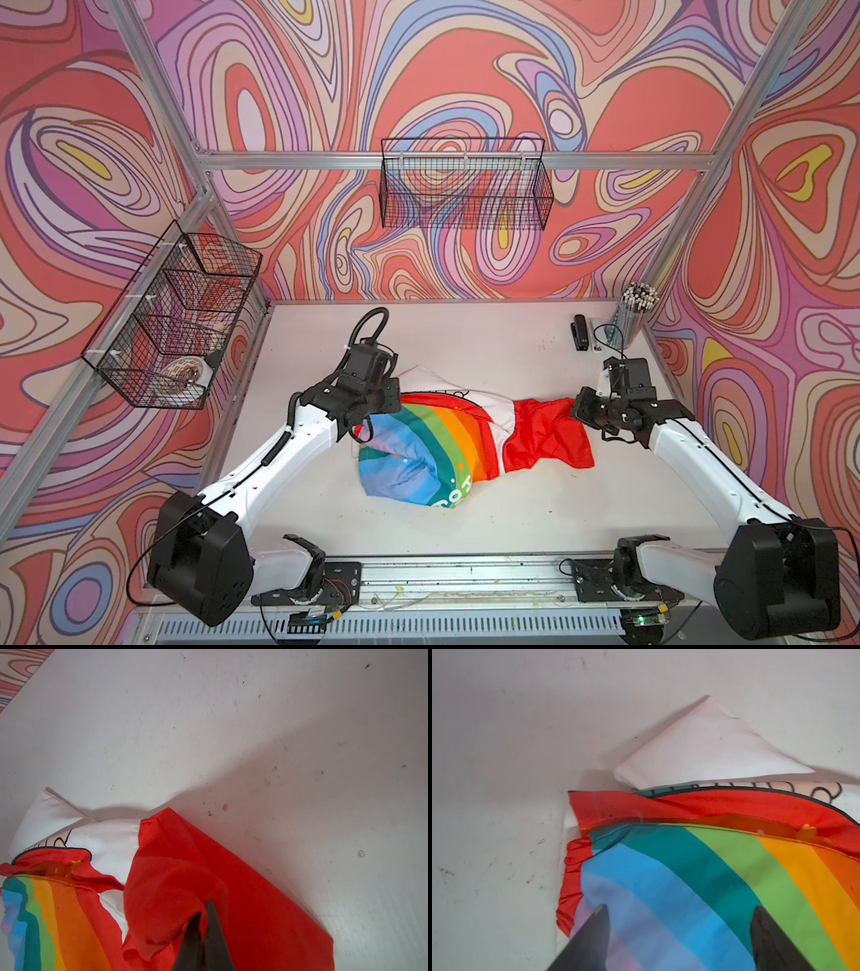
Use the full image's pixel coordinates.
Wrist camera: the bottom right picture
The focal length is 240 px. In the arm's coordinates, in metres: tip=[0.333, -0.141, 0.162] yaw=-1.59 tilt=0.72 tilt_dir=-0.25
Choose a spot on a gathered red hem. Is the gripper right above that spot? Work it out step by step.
Gathered red hem: at (568, 888)
Spot straight below the gripper: (650, 879)
Error right in the picture ≈ -0.069 m
Error up in the picture ≈ -0.007 m
Picture right, in the arm's axes = (cos(yaw), sin(yaw)) = (cos(-1.59), sin(-1.59)) = (-0.019, -1.000)
Picture up, in the arm's axes = (-sin(yaw), cos(yaw)) = (1.000, -0.019)
Move = error right × picture right + error up × picture up = -0.069 × (-0.019, -1.000) + (-0.007) × (1.000, -0.019) = (-0.006, 0.069) m
New position = tip + move = (0.333, -0.141) + (-0.006, 0.069) = (0.327, -0.072) m
Length of the move = √((-0.006)² + 0.069²) = 0.069 m
Lined up (within 0.02 m)? 0.069 ≥ 0.02, so no
